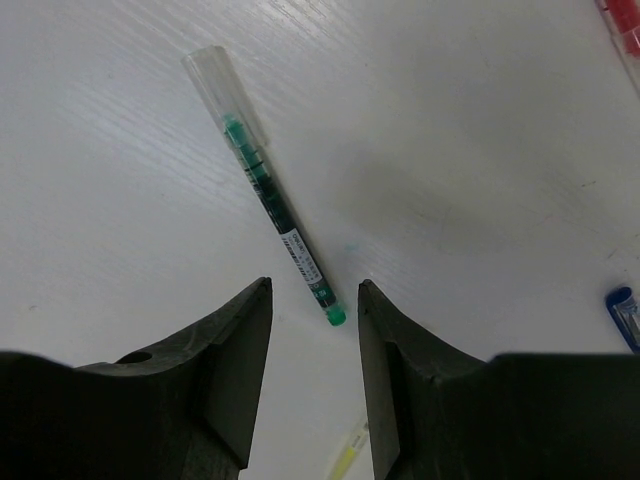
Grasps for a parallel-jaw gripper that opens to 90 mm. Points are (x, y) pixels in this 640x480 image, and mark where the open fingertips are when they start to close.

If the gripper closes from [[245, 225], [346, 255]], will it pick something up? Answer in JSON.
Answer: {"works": false, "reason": "slips"}

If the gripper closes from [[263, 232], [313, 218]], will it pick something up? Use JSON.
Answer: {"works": true}

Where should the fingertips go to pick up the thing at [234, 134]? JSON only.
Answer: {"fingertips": [[264, 244], [322, 221]]}

